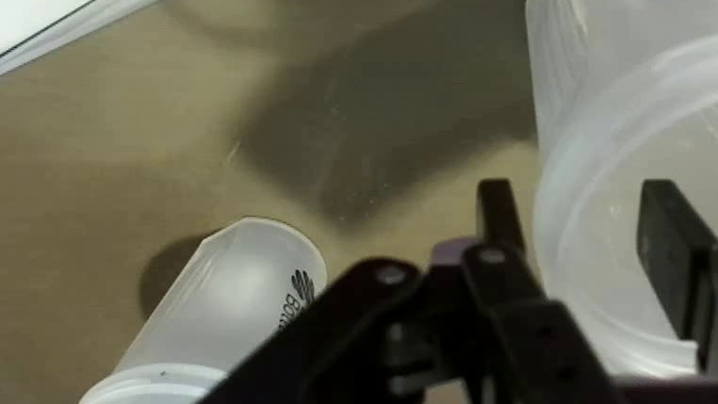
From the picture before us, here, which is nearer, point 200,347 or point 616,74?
point 616,74

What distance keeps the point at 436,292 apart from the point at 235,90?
0.777ft

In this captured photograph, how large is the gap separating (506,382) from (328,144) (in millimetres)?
264

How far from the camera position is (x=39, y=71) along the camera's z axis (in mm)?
348

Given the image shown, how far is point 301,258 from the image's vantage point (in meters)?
0.365

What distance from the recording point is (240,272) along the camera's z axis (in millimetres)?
336

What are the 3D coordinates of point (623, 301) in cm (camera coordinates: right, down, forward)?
(6.8, 2.6, 17.3)

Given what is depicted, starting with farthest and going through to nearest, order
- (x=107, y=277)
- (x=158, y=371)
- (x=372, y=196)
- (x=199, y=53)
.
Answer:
(x=107, y=277) > (x=372, y=196) > (x=199, y=53) > (x=158, y=371)

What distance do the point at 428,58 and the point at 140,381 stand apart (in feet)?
0.585

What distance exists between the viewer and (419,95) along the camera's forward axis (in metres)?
0.327

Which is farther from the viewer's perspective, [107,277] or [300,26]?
[107,277]

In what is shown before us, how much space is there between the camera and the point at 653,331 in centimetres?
16.8

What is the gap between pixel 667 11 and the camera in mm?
153

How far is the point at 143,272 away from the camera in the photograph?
0.410m

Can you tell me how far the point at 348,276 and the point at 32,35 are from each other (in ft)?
2.029

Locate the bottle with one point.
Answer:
[631,23]

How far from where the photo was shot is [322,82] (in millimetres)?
330

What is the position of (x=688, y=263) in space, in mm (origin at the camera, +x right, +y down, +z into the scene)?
(64, 12, 128)
